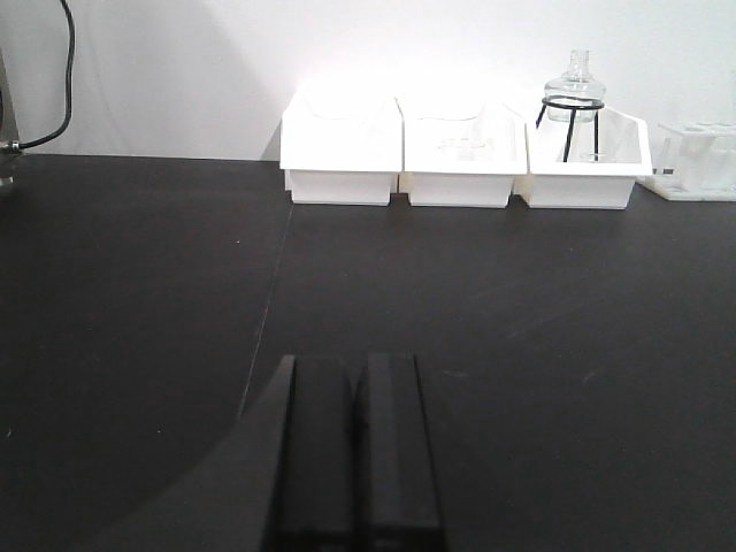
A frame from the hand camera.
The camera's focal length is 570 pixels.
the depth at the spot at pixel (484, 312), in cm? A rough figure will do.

Close to 49 cm.

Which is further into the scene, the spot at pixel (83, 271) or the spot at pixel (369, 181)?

The spot at pixel (369, 181) is the more distant one.

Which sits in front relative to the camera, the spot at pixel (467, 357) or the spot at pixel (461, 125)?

Going with the spot at pixel (467, 357).

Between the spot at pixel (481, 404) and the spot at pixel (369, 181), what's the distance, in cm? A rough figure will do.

About 39 cm, straight-line.

